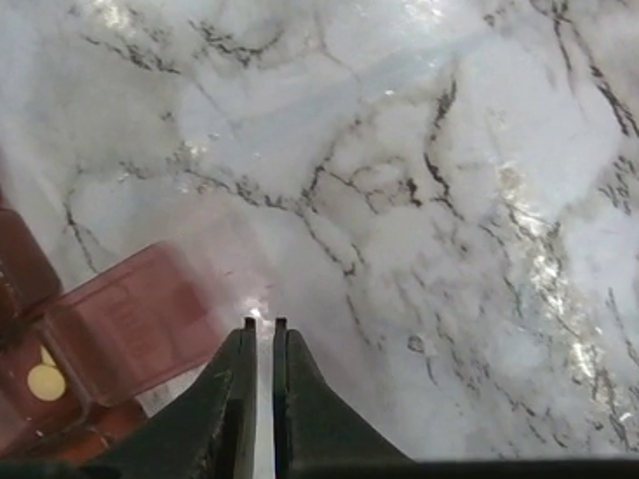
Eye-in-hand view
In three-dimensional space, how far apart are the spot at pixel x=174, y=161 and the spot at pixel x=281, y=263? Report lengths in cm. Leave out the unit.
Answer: 3.6
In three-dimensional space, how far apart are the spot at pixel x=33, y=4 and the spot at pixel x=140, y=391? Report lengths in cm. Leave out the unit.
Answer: 9.6
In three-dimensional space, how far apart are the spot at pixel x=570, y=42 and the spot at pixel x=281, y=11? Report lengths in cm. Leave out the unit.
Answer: 6.4
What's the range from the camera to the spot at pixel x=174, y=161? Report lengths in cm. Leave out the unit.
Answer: 16.6
